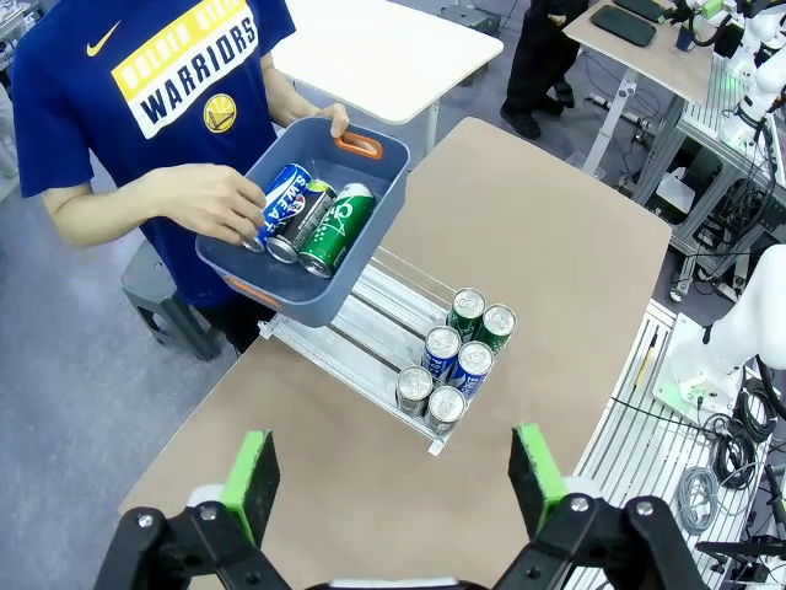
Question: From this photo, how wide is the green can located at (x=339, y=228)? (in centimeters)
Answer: roughly 4.9 cm

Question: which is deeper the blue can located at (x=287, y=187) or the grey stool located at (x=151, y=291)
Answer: the grey stool

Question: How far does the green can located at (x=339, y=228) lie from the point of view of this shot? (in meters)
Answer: roughly 0.548 m

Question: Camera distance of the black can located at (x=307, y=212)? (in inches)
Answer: roughly 22.2 in

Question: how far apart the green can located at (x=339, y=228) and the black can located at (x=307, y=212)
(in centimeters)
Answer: roughly 5.4 cm

